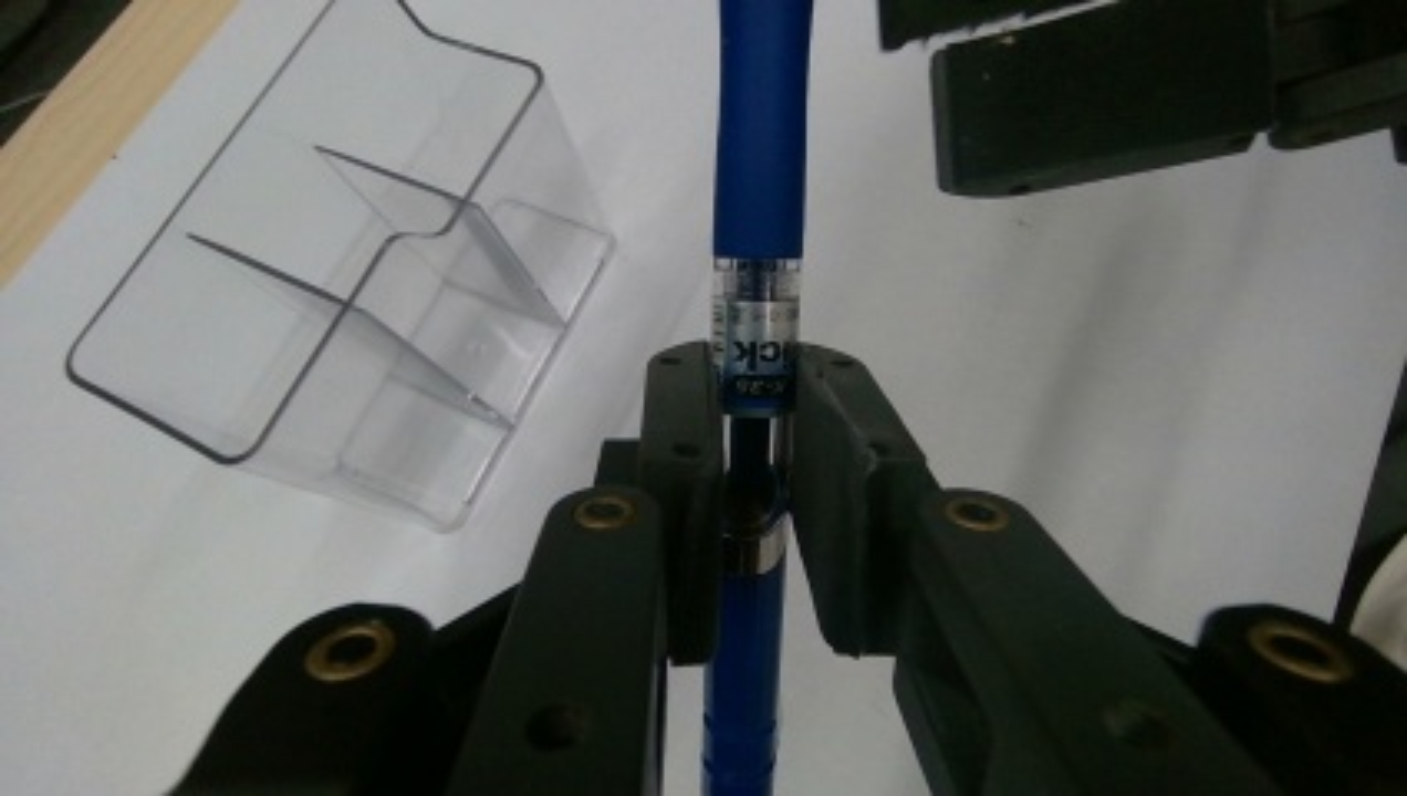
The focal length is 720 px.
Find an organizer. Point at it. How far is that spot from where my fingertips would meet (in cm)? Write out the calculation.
Where the fingertips would meet: pixel (768, 411), depth ≈ 11.2 cm
Organizer: pixel (379, 197), depth ≈ 21.6 cm
Forward = object depth - fingertip depth = 21.6 - 11.2 = 10.4 cm
Right of the fingertips ≈ -10.7 cm
Down from the fingertips ≈ -6.3 cm
Straight-line distance = √(forward² + right² + down²) = √(10.4² + (-10.7)² + (-6.3)²) = 16.2 cm
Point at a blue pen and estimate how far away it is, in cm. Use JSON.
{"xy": [758, 190], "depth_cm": 9.9}
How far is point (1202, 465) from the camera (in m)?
0.222
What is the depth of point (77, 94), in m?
0.375
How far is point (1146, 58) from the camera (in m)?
0.098
